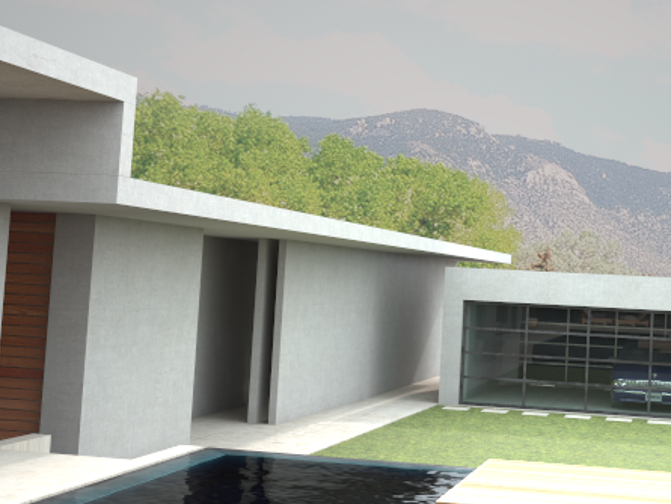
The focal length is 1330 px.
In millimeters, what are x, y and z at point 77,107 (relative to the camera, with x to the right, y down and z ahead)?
(-2317, -1308, 12222)

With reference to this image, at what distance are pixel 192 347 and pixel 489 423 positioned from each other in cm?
757

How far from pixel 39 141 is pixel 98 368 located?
3901 millimetres

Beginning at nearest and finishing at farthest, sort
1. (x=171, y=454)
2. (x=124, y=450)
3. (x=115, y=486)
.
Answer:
(x=115, y=486) < (x=171, y=454) < (x=124, y=450)

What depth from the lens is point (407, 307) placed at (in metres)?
31.1

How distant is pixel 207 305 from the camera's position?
22.8 metres

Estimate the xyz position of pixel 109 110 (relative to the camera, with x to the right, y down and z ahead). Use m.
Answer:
(-2.02, -1.27, 12.13)

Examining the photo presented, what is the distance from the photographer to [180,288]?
694 inches

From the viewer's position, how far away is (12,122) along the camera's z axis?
12386 mm

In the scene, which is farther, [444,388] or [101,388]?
[444,388]

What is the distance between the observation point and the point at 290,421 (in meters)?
22.4

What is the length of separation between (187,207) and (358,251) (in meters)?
12.8

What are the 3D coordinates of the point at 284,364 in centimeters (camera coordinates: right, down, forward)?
(-82, 182, 2213)

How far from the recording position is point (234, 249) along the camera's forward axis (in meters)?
23.9

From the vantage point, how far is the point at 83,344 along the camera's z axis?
15.1 m

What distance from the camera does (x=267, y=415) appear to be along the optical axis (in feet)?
74.0

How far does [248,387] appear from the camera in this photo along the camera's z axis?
2500cm

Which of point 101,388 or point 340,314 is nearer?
point 101,388

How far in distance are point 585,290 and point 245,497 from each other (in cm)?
1649

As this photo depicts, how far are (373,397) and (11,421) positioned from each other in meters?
13.2

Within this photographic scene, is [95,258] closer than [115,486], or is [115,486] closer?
[115,486]

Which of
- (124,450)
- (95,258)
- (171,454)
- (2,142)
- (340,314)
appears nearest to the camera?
(2,142)

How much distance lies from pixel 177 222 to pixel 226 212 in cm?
180
